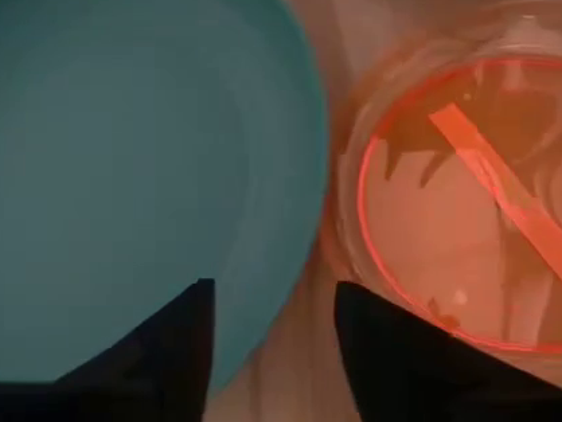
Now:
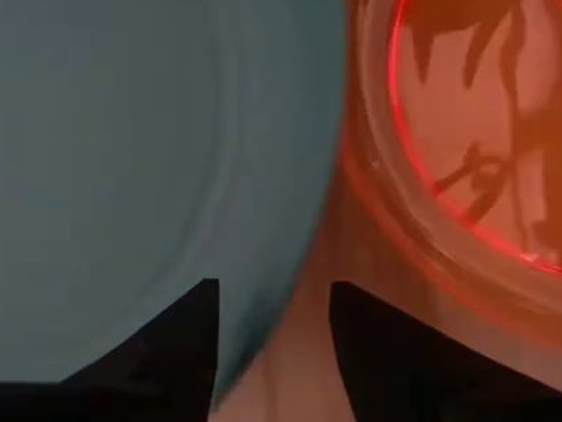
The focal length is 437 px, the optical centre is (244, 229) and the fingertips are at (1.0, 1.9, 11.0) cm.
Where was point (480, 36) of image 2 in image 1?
[433, 158]
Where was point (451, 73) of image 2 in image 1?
[410, 178]
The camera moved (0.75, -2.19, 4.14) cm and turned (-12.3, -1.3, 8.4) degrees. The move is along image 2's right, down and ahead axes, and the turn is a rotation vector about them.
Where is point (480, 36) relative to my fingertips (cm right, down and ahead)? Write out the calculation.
Same point in image 1: (433, 158)
Lens distortion: small
Without the rotation = (433, 158) rotated by (12.3, 1.3, -8.4) degrees = (438, 25)
Shift in x = 438 - 480 = -42 px
Pixels from centre = 438 - 244 = 194 px
Depth = (focal length * move right - pixels from centre * move ahead) / shift = (437 * 0.75 - 194 * 4.14) / (-42) = (327.75 - 803.16) / (-42) = -475.41 / (-42) = 11.3 cm
Right of the camera = (x - centre x) * depth / focal length = (480 - 244) * 11.3 / 437 = 6.1 cm
Down from the camera = (y - centre y) * depth / focal length = (36 - 229) * 11.3 / 437 = -5.0 cm
Offset = (right, down, depth) - fingertips = (6.1, -5.0, 11.3) - (1.0, 1.9, 11.0) = (5.1, -6.9, 0.3) cm
Between the fingers? no
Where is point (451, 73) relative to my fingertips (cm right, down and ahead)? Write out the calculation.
Same point in image 1: (410, 178)
Lens distortion: small
Without the rotation = (410, 178) rotated by (12.3, 1.3, -8.4) degrees = (414, 52)
Shift in x = 414 - 451 = -37 px
Pixels from centre = 414 - 244 = 170 px
Depth = (focal length * move right - pixels from centre * move ahead) / shift = (437 * 0.75 - 170 * 4.14) / (-37) = (327.75 - 703.8) / (-37) = -376.05 / (-37) = 10.2 cm
Right of the camera = (x - centre x) * depth / focal length = (451 - 244) * 10.2 / 437 = 4.8 cm
Down from the camera = (y - centre y) * depth / focal length = (73 - 229) * 10.2 / 437 = -3.6 cm
Offset = (right, down, depth) - fingertips = (4.8, -3.6, 10.2) - (1.0, 1.9, 11.0) = (3.8, -5.5, -0.8) cm
Between the fingers? no
